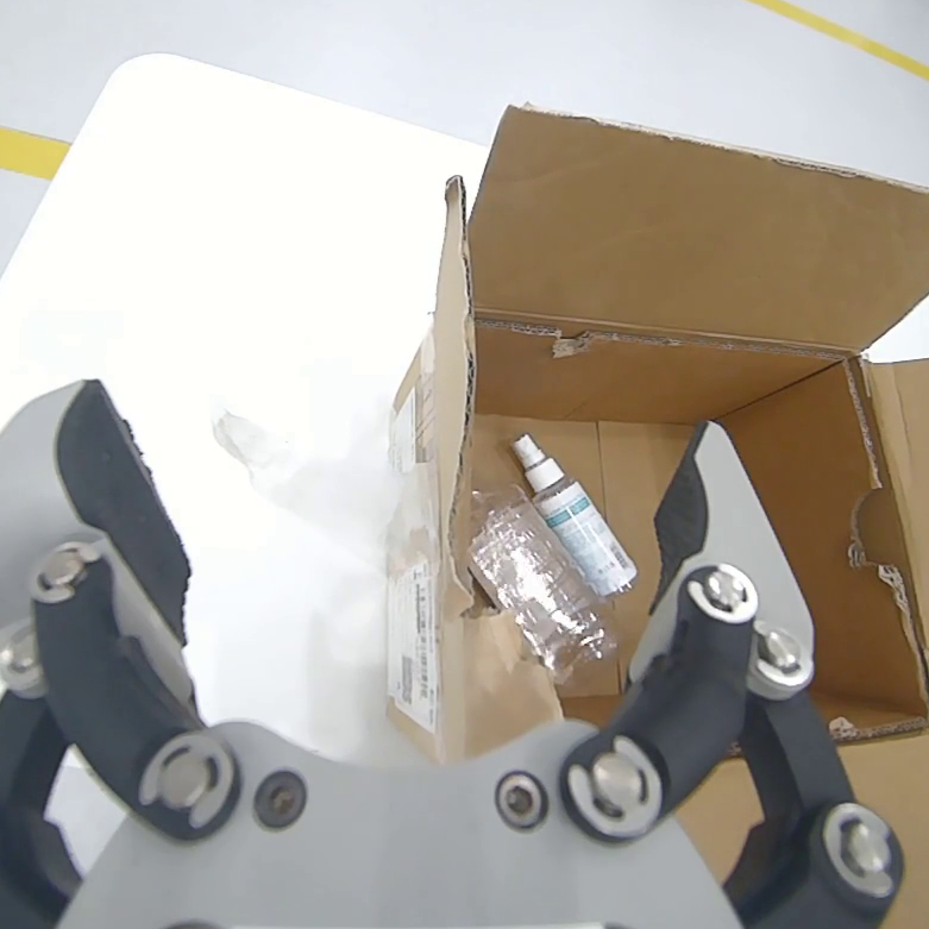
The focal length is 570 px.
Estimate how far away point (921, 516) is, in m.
0.350
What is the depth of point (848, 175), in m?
0.278
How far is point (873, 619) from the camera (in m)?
0.356
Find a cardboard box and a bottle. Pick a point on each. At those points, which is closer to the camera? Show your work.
Cardboard box: pixel (632, 287), depth ~ 33.7 cm
Bottle: pixel (563, 500), depth ~ 43.4 cm
Depths: 33.7 < 43.4
Closer: cardboard box
